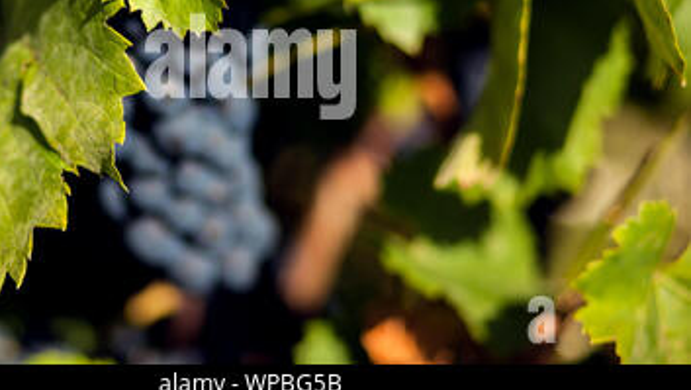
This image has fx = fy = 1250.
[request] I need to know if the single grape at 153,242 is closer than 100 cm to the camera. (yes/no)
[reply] Yes
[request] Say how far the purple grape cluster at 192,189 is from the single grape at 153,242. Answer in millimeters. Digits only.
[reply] 28
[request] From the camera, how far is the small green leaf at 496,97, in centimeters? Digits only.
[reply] 50.8
